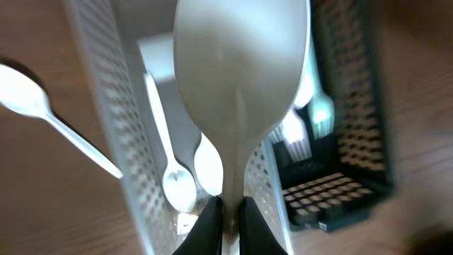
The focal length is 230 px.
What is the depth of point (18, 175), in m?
0.252
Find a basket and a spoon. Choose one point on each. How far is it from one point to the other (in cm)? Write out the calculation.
Basket: at (337, 183), depth ≈ 26.8 cm
Spoon: at (178, 183), depth ≈ 26.9 cm
Gap across the image ≈ 18.6 cm
Depth gap = 26.9 - 26.8 = 0.1 cm
Distance = sqrt(gap across the image^2 + depth gap^2) = sqrt(18.6^2 + 0.1^2) = 18.6 cm
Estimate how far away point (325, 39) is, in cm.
25.9
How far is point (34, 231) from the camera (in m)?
0.259
